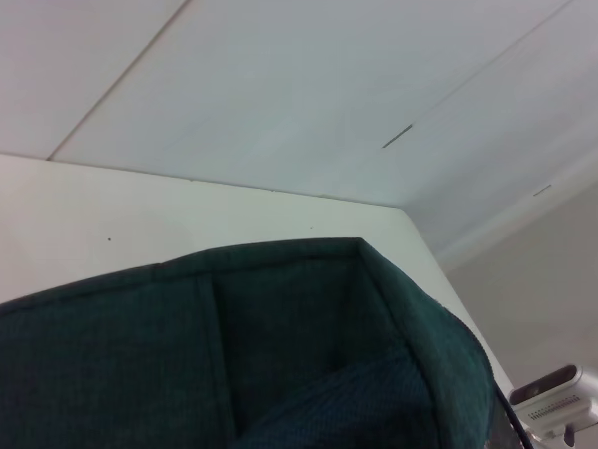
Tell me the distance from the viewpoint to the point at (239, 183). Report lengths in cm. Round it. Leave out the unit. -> 62
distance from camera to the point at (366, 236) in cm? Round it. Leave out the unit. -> 80
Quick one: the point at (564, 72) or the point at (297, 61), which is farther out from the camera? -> point at (564, 72)
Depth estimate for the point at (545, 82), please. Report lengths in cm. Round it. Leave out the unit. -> 75
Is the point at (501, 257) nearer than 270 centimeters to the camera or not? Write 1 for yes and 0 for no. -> 1
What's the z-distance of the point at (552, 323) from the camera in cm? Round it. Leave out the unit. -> 151
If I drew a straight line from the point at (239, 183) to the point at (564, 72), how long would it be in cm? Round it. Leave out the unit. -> 43
